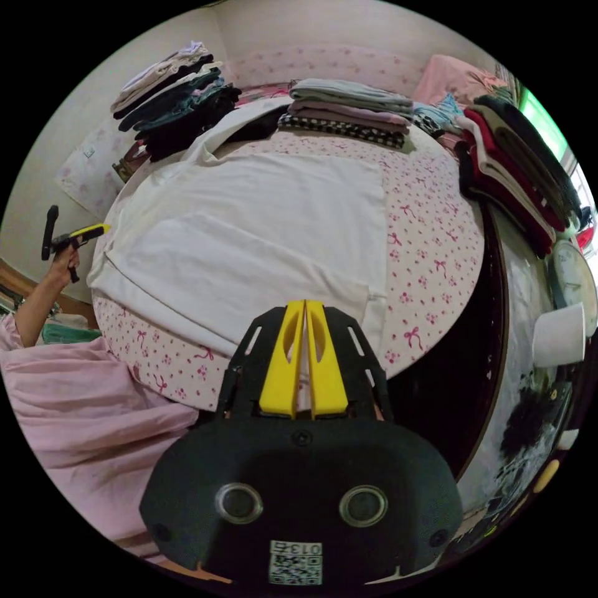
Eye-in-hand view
Checking: how far is the point at column 390, row 194 from my camera right now? The depth is 0.314 m.
Distance from camera to the point at column 299, row 276: does it exceed 0.15 m? True or false? true
When you look at this photo, can you tell me which of the two, the point at column 335, row 446 or the point at column 153, row 282, is positioned farther away from the camera that took it? Probably the point at column 153, row 282.
